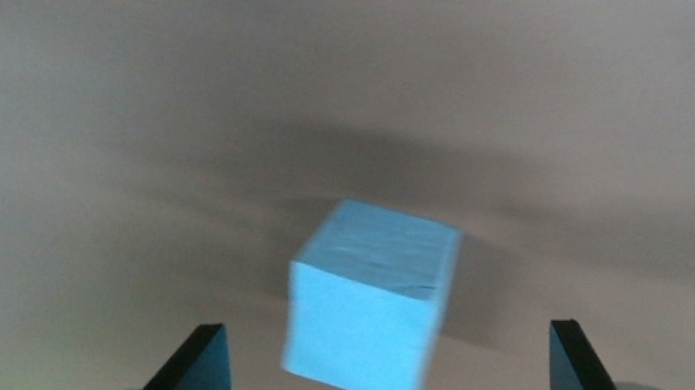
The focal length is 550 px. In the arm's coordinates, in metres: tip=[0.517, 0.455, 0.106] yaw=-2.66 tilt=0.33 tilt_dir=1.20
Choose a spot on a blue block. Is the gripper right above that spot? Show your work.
Blue block: at (370, 279)
Spot straight below the gripper: (455, 188)
Offset right in the picture ≈ -0.022 m
Offset up in the picture ≈ -0.011 m
Picture right, in the arm's axes = (cos(yaw), sin(yaw)) = (cos(-2.66), sin(-2.66)) = (-0.886, -0.463)
Picture up, in the arm's axes = (-sin(yaw), cos(yaw)) = (0.463, -0.886)
Move = offset right · picture right + offset up · picture up = -0.022 · (-0.886, -0.463) + (-0.011) · (0.463, -0.886) = (0.014, 0.020) m
Target = tip + move = (0.517, 0.455) + (0.014, 0.020) = (0.531, 0.475) m
Distance to move = √(0.014² + 0.020²) = 0.024 m
Lined up (within 0.02 m)? 0.024 ≥ 0.02, so no
